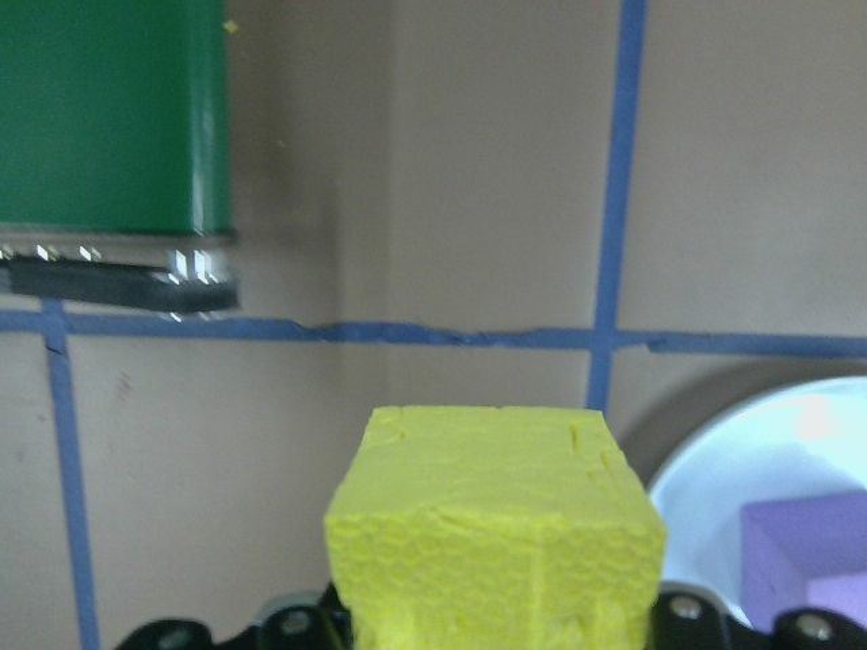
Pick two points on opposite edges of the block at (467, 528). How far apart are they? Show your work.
Actual size ≈ 5.8 cm
Endpoints: (324, 528), (664, 528)
Size in the image = 664 − 324 = 340 px
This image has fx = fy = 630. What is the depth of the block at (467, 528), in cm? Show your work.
Depth = focal length × actual size / size in the image = 630 × 5.8 / 340 = 10.7 cm
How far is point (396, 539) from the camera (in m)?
0.108
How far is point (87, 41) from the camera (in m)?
0.188
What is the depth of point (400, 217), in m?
0.264
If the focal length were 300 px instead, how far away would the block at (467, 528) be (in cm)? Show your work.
Depth = focal length × actual size / size in the image = 300 × 5.8 / 340 = 5.1 cm
